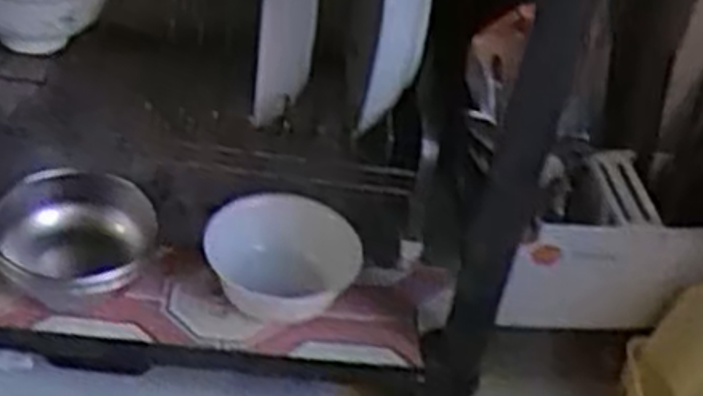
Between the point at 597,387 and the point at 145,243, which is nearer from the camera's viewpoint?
the point at 145,243

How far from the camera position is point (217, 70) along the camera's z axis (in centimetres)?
107.4

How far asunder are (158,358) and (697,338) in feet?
1.250

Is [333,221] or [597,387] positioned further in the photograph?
[597,387]

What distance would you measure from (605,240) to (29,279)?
1.308 ft

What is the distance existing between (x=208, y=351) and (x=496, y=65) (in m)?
0.281

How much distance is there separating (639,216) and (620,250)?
0.121 ft

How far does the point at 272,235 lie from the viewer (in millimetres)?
834

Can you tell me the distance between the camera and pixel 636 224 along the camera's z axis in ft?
2.656

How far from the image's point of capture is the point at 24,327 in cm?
75.5

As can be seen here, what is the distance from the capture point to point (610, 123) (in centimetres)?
95.1

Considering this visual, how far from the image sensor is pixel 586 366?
905 mm

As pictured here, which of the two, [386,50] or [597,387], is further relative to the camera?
[597,387]

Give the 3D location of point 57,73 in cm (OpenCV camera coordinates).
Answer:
(-24.5, -10.4, 92.2)

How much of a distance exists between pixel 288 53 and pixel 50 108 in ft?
0.703

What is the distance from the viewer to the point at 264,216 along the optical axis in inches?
32.59

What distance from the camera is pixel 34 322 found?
756mm

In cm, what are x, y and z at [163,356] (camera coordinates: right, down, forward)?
(-12.9, 10.9, 77.2)

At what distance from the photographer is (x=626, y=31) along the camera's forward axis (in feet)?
2.769

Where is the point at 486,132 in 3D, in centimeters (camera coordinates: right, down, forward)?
(9.2, -4.5, 78.1)

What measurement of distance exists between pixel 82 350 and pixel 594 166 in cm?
39.2
